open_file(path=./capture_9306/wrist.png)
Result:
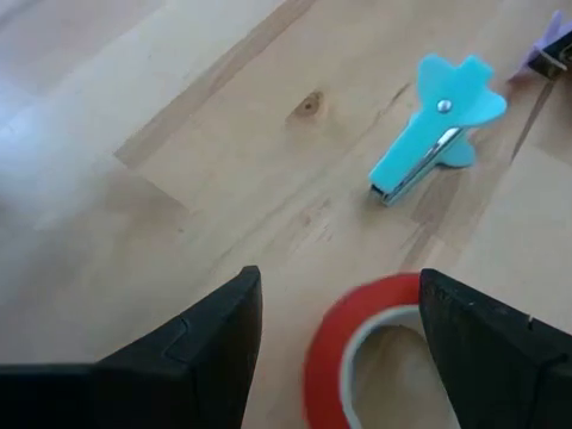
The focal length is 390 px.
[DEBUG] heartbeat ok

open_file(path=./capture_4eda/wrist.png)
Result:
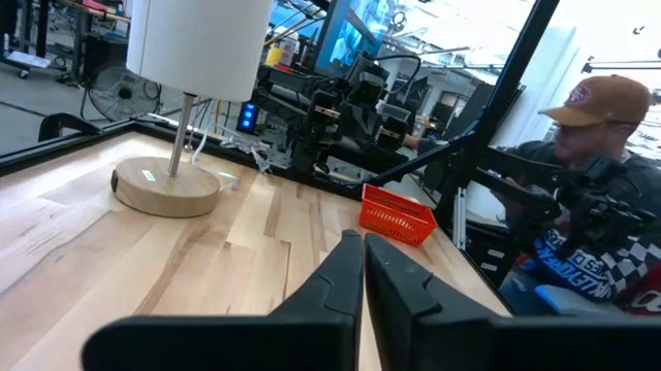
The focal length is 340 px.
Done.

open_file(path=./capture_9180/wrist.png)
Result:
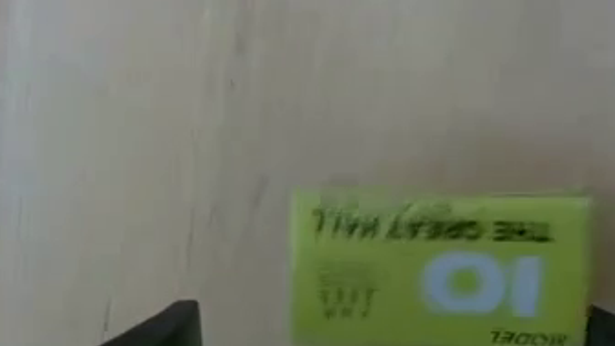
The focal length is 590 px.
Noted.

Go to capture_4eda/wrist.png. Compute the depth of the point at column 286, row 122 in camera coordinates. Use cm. 78.2
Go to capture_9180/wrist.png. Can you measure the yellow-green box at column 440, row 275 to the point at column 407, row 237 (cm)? 0.9
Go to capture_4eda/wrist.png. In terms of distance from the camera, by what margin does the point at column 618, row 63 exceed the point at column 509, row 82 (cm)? 275.9
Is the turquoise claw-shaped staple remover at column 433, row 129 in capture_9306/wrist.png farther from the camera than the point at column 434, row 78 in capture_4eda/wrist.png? No.
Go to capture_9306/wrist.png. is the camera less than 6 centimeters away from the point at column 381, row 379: No.
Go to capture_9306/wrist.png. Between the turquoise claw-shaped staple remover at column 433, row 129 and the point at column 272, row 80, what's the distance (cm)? 8.0
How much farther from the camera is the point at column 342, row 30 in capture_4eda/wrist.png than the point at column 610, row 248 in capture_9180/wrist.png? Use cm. 102.6
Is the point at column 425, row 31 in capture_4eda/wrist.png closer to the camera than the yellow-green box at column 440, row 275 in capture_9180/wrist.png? No.
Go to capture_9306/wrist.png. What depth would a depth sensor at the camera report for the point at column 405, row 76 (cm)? 18.1
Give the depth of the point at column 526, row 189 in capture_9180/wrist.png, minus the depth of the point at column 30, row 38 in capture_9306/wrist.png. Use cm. -6.9
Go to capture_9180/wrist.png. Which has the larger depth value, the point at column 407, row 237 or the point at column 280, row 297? point at column 280, row 297
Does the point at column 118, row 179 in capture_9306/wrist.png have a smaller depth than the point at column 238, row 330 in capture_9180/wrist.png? No.
